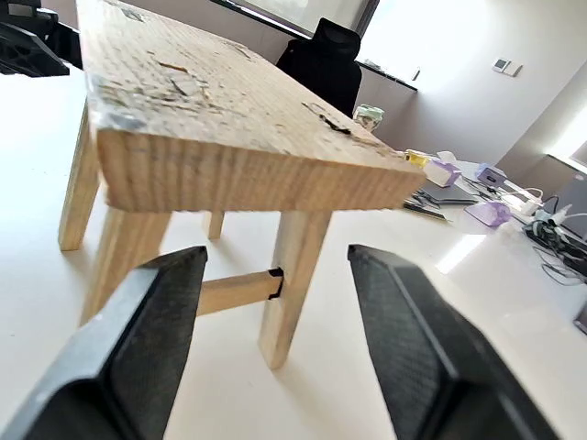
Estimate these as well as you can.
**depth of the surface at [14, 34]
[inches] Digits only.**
7.1

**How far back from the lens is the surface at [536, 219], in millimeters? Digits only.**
909

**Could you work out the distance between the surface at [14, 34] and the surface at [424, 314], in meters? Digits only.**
0.291

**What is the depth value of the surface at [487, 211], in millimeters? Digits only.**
821

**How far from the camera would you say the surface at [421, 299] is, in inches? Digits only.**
2.5

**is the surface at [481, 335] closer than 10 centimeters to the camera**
yes

